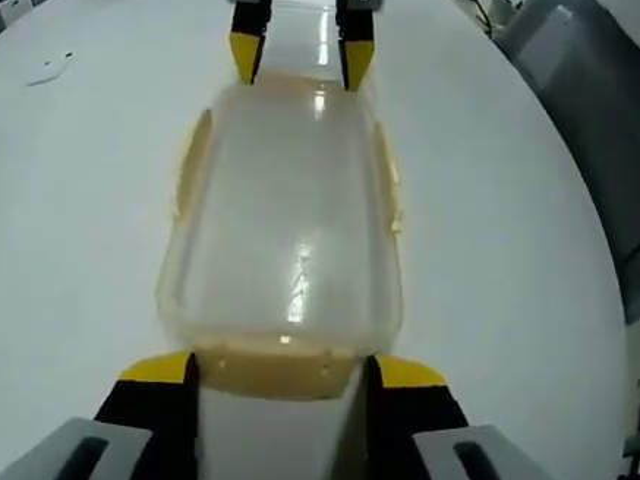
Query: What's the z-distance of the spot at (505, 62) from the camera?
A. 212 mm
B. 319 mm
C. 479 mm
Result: B
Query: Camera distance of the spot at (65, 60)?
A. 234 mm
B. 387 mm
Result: A
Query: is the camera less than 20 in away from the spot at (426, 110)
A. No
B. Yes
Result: B
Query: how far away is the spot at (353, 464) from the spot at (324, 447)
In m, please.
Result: 0.016 m.
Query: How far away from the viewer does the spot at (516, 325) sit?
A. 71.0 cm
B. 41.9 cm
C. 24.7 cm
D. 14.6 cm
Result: D
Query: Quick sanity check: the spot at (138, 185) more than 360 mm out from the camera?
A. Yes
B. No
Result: B
